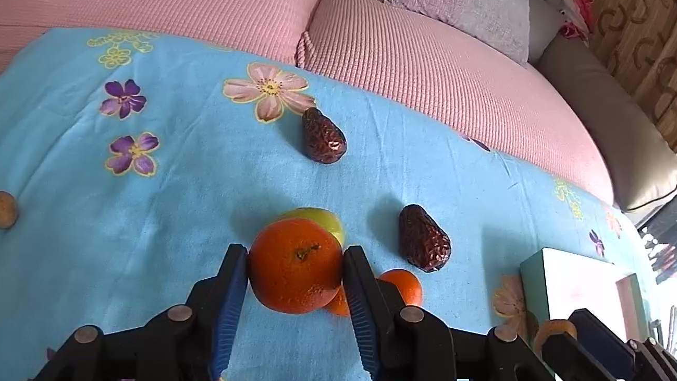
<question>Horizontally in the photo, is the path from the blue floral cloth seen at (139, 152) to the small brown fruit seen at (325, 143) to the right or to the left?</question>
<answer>right</answer>
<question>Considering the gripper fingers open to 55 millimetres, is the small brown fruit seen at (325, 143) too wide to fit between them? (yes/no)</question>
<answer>no</answer>
